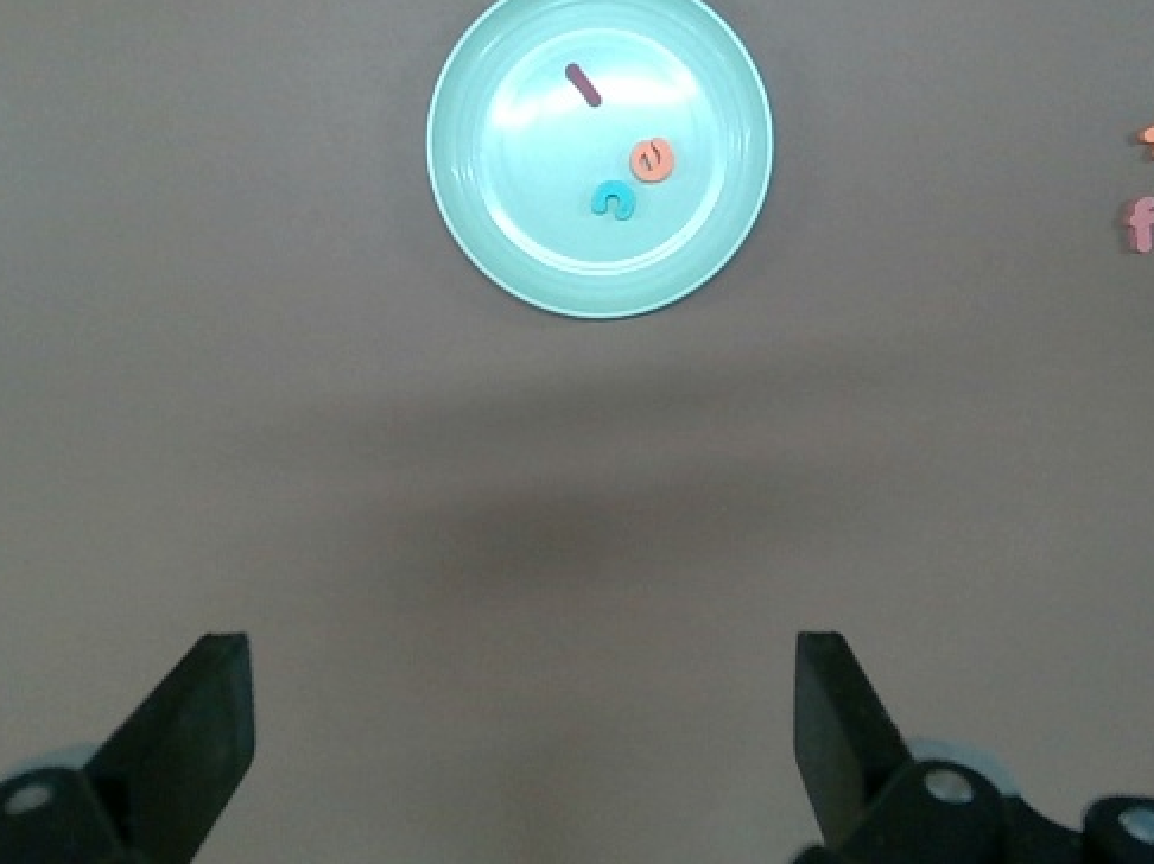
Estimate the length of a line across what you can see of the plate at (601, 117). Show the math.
Physical size: about 19.6 cm
Edges: (428, 143), (770, 143)
Apparent size = 770 - 428 = 342 px
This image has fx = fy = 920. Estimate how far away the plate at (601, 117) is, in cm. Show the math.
Depth = focal length * physical size / apparent size = 920 * 19.6 / 342 = 52.7 cm
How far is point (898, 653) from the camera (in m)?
0.59
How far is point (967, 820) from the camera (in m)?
0.10
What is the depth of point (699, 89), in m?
0.54
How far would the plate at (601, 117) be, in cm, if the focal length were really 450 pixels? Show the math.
Depth = focal length * physical size / apparent size = 450 * 19.6 / 342 = 25.8 cm
